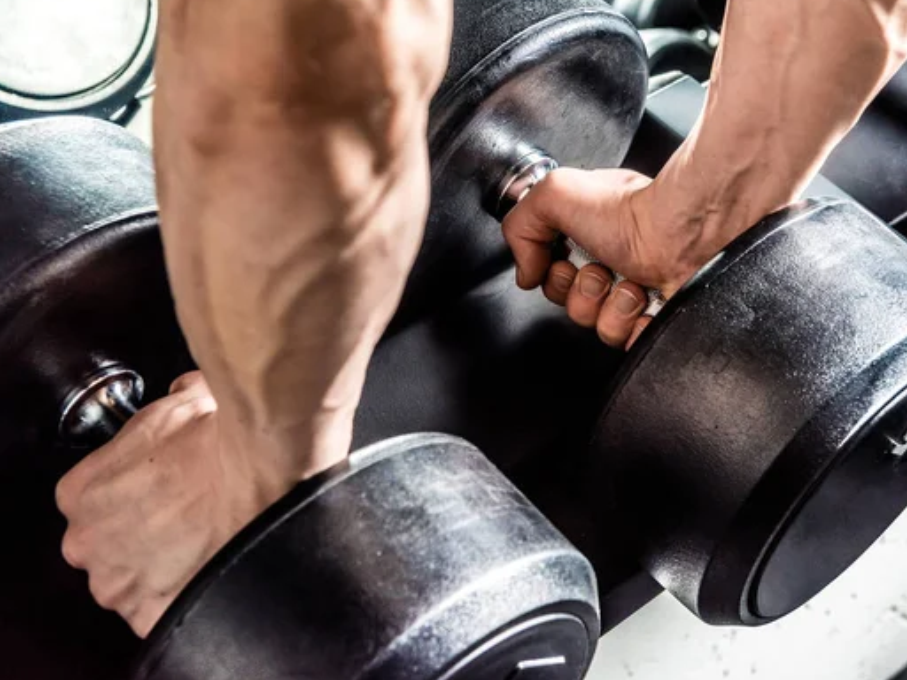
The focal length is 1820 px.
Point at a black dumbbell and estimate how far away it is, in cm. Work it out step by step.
Location: (783, 404)
Edges: (663, 585), (897, 238)
Apparent size = √((897 − 663)² + (585 − 238)²) = 419 px
Actual size ≈ 20.0 cm
Distance = focal length × actual size ÷ apparent size = 1820 × 20.0 ÷ 419 = 86.9 cm
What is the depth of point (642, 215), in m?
0.952
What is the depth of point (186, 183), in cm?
64.0
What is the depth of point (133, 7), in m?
1.085
